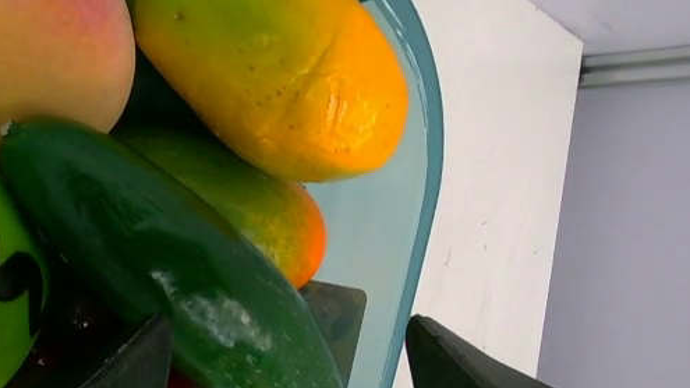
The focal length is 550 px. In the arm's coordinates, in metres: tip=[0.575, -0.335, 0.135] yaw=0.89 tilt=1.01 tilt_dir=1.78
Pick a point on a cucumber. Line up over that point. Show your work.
Cucumber: pixel (172, 271)
Going straight down, the gripper lands at: (244, 318)
Offset right in the picture ≈ -0.022 m
Offset up in the picture ≈ 0.017 m
Picture right, in the arm's axes = (cos(yaw), sin(yaw)) = (cos(0.89), sin(0.89)) = (0.629, 0.777)
Picture up, in the arm's axes = (-sin(yaw), cos(yaw)) = (-0.777, 0.629)
Move = offset right · picture right + offset up · picture up = -0.022 · (0.629, 0.777) + 0.017 · (-0.777, 0.629) = (-0.027, -0.006) m
New position = tip + move = (0.575, -0.335) + (-0.027, -0.006) = (0.548, -0.341) m
Length of the move = √((-0.027)² + (-0.006)²) = 0.028 m
Lined up before moving (within 0.02 m)? 0.028 ≥ 0.02, so no
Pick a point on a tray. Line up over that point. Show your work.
Tray: pixel (374, 243)
Going straight down, the gripper lands at: (244, 318)
Offset right in the picture ≈ 0.100 m
Offset up in the picture ≈ 0.013 m
Picture right, in the arm's axes = (cos(yaw), sin(yaw)) = (cos(0.89), sin(0.89)) = (0.629, 0.777)
Picture up, in the arm's axes = (-sin(yaw), cos(yaw)) = (-0.777, 0.629)
Move = offset right · picture right + offset up · picture up = 0.100 · (0.629, 0.777) + 0.013 · (-0.777, 0.629) = (0.053, 0.086) m
New position = tip + move = (0.575, -0.335) + (0.053, 0.086) = (0.628, -0.249) m
Length of the move = √(0.053² + 0.086²) = 0.101 m
Lined up before moving (within 0.02 m)? 0.101 ≥ 0.02, so no
